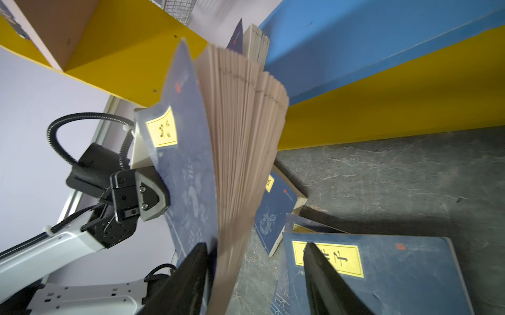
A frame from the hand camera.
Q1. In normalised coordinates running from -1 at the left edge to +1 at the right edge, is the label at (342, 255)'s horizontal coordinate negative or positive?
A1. Positive

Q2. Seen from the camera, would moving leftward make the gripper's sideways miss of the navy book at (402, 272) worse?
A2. Yes

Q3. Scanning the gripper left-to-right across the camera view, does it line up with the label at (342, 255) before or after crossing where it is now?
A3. After

